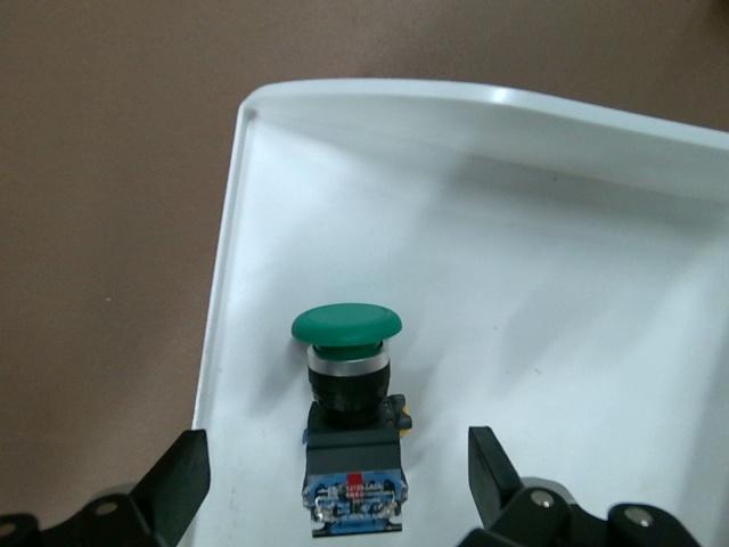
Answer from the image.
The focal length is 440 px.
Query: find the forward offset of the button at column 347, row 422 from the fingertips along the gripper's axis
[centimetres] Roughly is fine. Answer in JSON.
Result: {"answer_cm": 3}
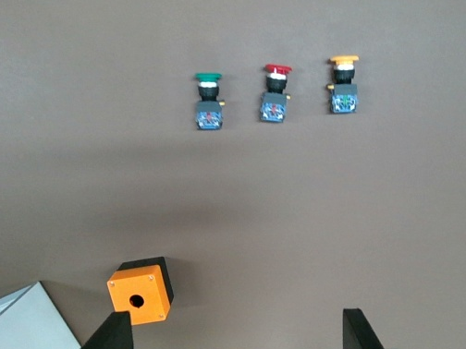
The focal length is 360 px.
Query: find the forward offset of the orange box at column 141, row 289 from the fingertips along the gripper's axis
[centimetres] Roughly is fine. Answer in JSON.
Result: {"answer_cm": 35}
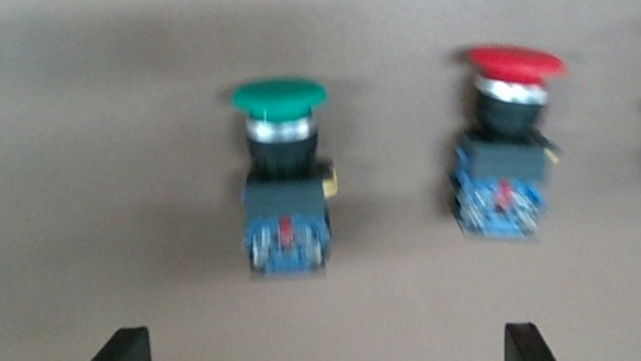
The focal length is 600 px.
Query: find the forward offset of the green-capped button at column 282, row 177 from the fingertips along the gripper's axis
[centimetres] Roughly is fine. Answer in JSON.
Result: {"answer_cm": 9}
